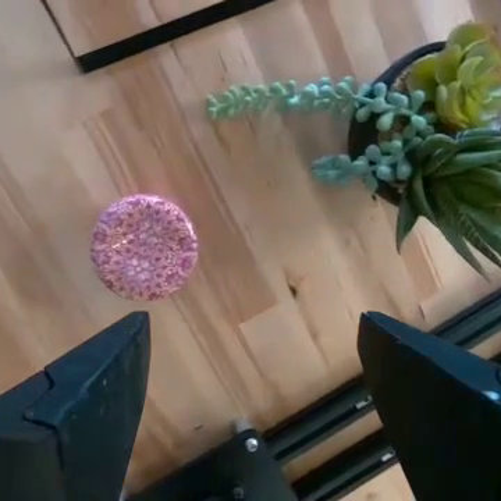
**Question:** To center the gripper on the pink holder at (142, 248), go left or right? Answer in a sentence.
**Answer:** To line up with the pink holder, the gripper must shift left.

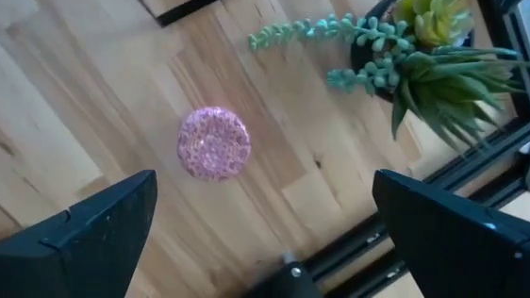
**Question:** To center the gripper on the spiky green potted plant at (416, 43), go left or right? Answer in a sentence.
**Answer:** To line up with the spiky green potted plant at (416, 43), the gripper must shift right.

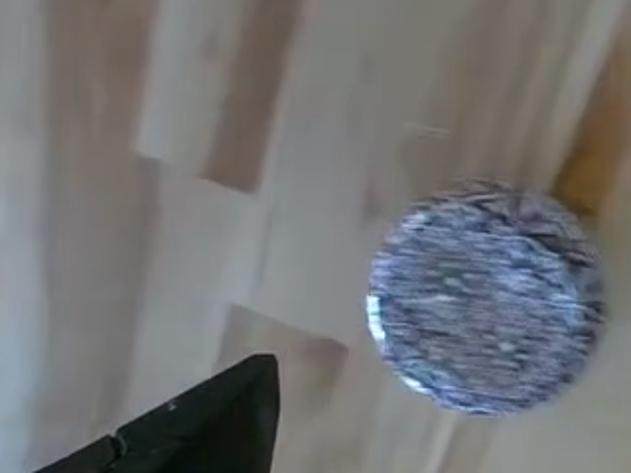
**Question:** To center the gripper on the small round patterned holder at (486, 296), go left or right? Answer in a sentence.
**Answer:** To line up with the small round patterned holder, the gripper must shift right.

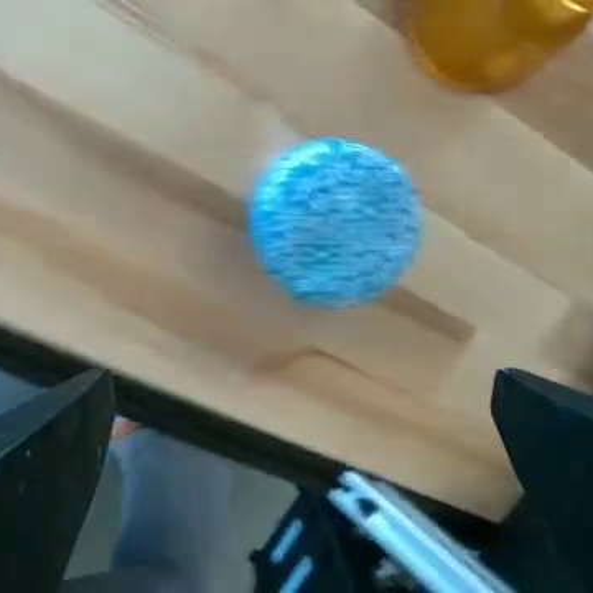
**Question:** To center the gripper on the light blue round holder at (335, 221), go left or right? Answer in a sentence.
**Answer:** To line up with the light blue round holder, the gripper must shift right.

